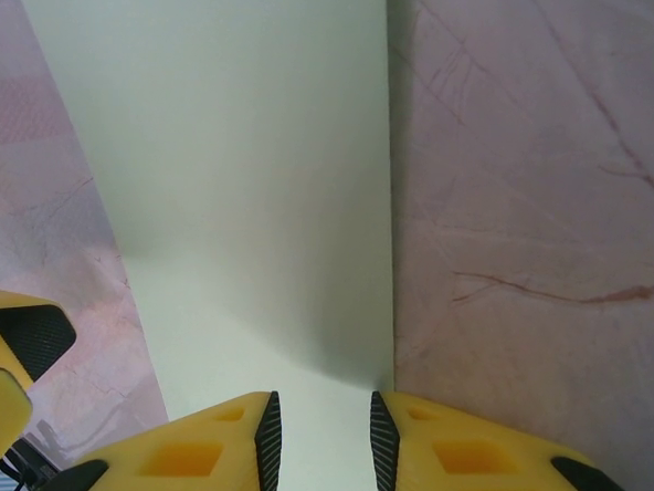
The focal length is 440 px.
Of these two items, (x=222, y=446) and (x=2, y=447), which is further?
(x=2, y=447)

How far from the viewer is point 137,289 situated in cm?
13.9

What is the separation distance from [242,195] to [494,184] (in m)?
0.051

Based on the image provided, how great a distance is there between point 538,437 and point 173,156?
0.093 m

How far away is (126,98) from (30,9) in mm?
40

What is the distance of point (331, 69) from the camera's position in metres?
0.068

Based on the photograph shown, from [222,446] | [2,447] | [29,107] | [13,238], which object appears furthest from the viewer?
[13,238]

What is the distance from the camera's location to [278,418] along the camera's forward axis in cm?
9.2

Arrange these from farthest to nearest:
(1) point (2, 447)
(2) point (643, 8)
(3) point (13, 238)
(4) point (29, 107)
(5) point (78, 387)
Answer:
(5) point (78, 387)
(3) point (13, 238)
(4) point (29, 107)
(1) point (2, 447)
(2) point (643, 8)

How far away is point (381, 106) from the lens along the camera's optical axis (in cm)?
6.5

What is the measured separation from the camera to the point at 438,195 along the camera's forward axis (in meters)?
0.066

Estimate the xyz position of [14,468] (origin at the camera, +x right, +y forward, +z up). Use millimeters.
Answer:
(-306, 415, -218)

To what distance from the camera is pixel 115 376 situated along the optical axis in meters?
0.188

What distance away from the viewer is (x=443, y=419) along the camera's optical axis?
75mm

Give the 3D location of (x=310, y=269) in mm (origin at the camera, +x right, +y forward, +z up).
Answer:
(-3, 88, -5)

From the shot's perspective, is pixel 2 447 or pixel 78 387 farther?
pixel 78 387

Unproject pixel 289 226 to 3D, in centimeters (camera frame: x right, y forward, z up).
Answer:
(-0.7, 8.6, 0.4)

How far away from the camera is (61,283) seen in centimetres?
18.0

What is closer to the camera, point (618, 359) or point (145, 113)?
point (618, 359)

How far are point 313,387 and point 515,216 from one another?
6.5cm

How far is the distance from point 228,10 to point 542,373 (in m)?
0.079

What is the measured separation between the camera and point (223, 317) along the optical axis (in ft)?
0.379
